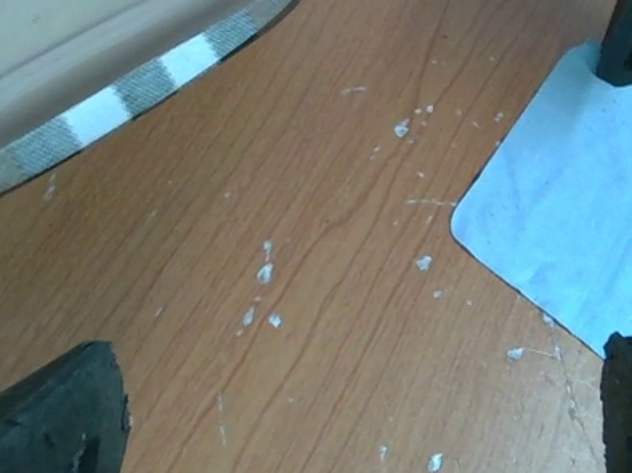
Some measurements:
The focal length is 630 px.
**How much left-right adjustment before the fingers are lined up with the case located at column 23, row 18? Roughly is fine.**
5 in left.

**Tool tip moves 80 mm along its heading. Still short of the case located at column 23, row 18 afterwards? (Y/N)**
Y.

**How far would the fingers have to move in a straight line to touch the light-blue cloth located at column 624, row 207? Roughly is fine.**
Roughly 8 in.

